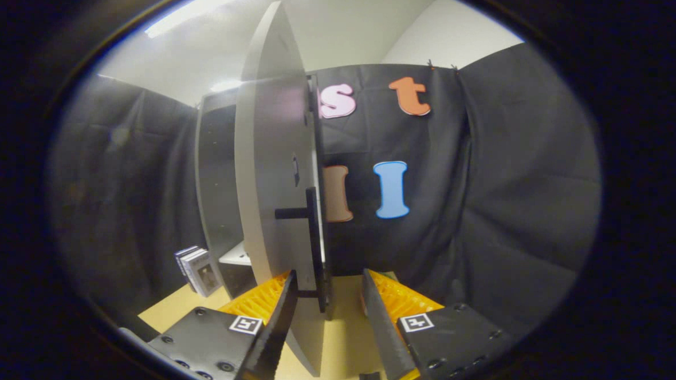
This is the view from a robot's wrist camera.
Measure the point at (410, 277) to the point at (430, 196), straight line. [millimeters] 555 mm
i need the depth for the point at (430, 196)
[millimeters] 842 mm
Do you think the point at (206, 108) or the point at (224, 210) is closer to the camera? the point at (206, 108)
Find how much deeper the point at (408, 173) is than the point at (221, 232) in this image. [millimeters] 326 mm
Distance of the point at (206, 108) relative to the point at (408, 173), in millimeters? 889 mm
